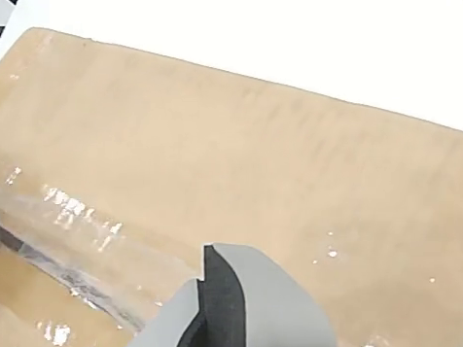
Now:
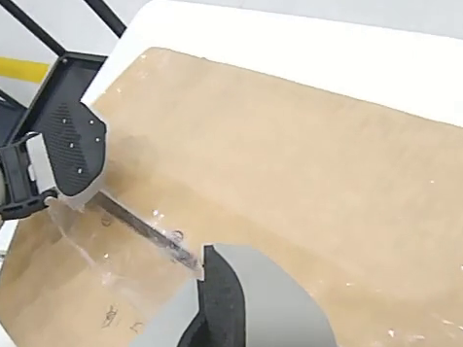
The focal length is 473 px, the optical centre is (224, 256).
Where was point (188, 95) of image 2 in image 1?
[76, 87]
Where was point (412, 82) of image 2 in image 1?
[336, 39]
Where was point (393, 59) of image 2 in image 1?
[313, 14]
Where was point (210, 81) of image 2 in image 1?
[99, 68]
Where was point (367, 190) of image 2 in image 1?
[285, 194]
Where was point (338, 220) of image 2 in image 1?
[255, 233]
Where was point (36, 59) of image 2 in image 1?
out of view
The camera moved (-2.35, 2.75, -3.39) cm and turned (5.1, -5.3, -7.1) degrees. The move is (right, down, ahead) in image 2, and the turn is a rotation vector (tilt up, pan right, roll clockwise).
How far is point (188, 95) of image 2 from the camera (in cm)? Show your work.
Same point in image 1: (76, 87)
Lens distortion: small
With the camera's turn undone = (76, 87) rotated by (-5.1, 5.3, 7.1) degrees = (144, 123)
Disparity in x = 144 - 188 = -44 px
Pixels from centre = 144 - 224 = -80 px
Depth = (focal length · move right - pixels from centre · move ahead) / disparity = (473 · (-2.35) - (-80) · (-3.39)) / (-44) = (-1111.55 - 271.2) / (-44) = -1382.75 / (-44) = 31.4 cm
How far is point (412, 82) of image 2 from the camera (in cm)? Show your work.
Same point in image 1: (336, 39)
Lens distortion: too large to triangulate
Estimated depth ≈ 41.2 cm
